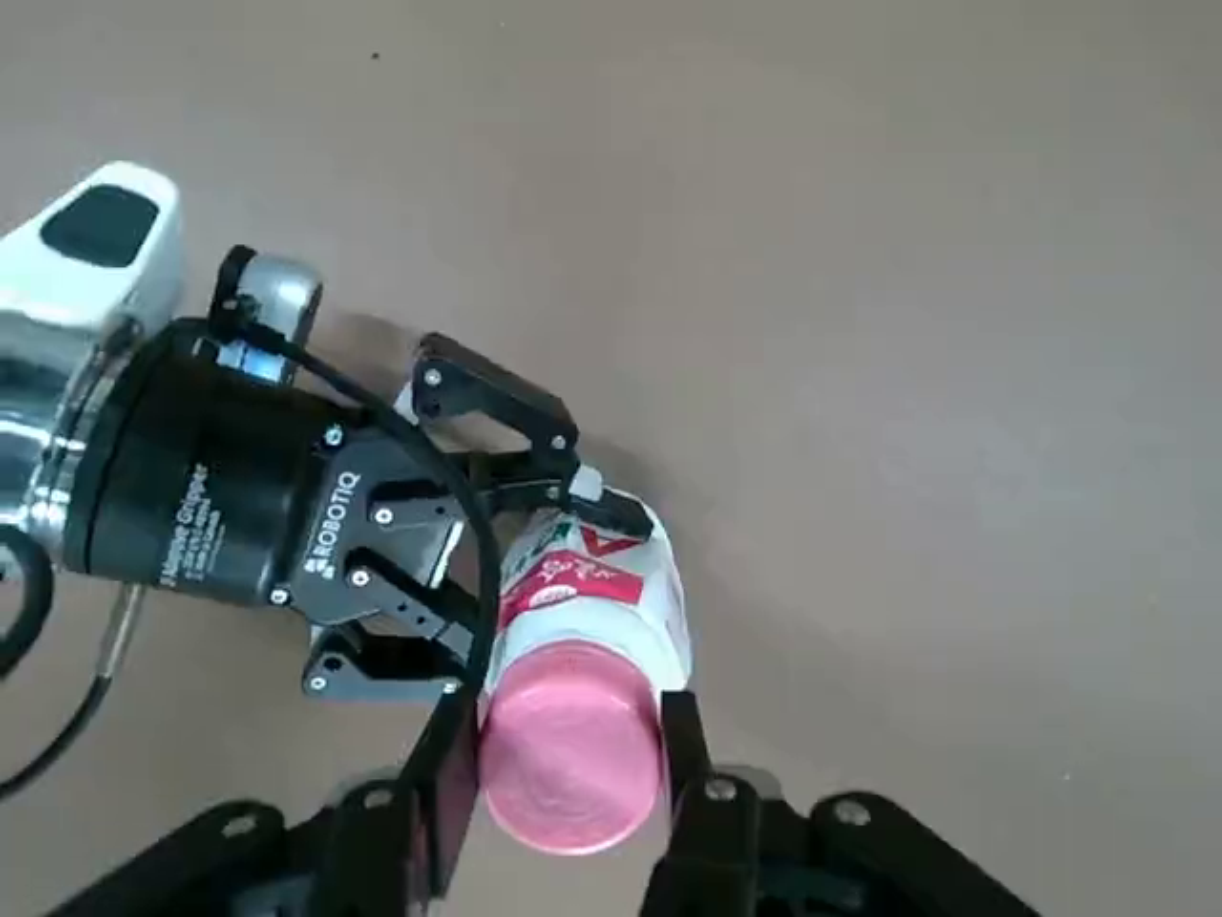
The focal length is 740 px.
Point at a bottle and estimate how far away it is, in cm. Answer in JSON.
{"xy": [592, 648], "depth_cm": 15.0}
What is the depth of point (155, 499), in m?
0.182
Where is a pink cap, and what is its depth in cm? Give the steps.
Pixel: (569, 744)
Opposite edges: (563, 643), (575, 854)
Apparent size = sqrt((575 - 563)**2 + (854 - 643)**2) = 211 px
Actual size ~ 3.9 cm
Distance from the camera = focal length * actual size / apparent size = 740 * 3.9 / 211 = 13.7 cm
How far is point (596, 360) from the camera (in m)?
0.354
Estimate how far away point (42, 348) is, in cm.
17.3
